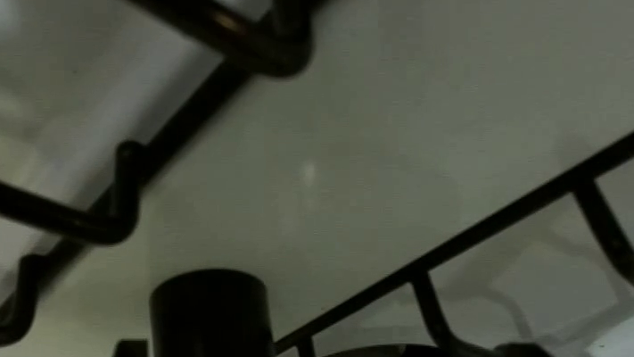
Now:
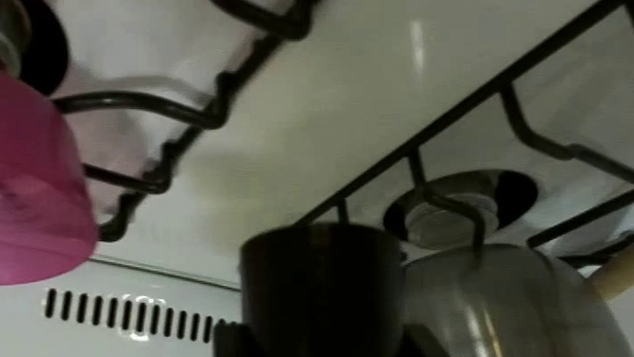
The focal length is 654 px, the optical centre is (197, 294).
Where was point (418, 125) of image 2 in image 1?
[307, 315]
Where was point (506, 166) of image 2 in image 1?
[418, 341]
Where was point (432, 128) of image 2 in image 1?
[325, 318]
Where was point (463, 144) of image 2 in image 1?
[365, 326]
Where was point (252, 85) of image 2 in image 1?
[73, 271]
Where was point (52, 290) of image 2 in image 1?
out of view
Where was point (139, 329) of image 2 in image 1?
out of view
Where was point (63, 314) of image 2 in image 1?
out of view
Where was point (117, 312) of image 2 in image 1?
out of view
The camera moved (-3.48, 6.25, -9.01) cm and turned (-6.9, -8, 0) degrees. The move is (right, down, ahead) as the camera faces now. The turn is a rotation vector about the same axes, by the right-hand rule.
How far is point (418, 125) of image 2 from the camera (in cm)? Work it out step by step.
In image 1: (307, 315)
Lens distortion: small
With the camera's turn undone = (307, 315) rotated by (6.9, 8, 0) degrees = (404, 235)
Disparity in y = 235 - 125 = 110 px
Pixels from centre = 235 - 294 = -59 px
Depth = (focal length * move down - pixels from centre * move ahead) / disparity = (654 * 6.25 - (-59) * (-9.01)) / 110 = (4087.5 - 531.59) / 110 = 3555.91 / 110 = 32.3 cm
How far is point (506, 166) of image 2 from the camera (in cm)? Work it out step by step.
In image 1: (418, 341)
Lens distortion: small
With the camera's turn undone = (418, 341) rotated by (6.9, 8, 0) degrees = (525, 262)
Disparity in y = 262 - 166 = 96 px
Pixels from centre = 262 - 294 = -32 px
Depth = (focal length * move down - pixels from centre * move ahead) / disparity = (654 * 6.25 - (-32) * (-9.01)) / 96 = (4087.5 - 288.32) / 96 = 3799.18 / 96 = 39.6 cm
